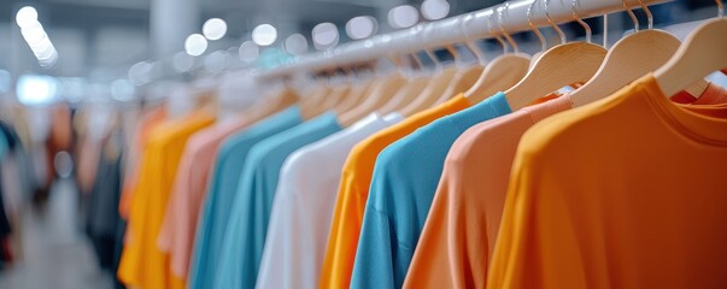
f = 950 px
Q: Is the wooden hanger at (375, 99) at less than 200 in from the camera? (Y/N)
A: Y
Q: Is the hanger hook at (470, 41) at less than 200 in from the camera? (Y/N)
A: Y
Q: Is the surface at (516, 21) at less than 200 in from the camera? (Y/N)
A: Y
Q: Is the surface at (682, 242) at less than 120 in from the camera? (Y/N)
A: Y
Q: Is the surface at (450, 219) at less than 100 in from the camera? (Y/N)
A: Y
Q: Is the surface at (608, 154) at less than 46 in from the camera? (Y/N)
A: N
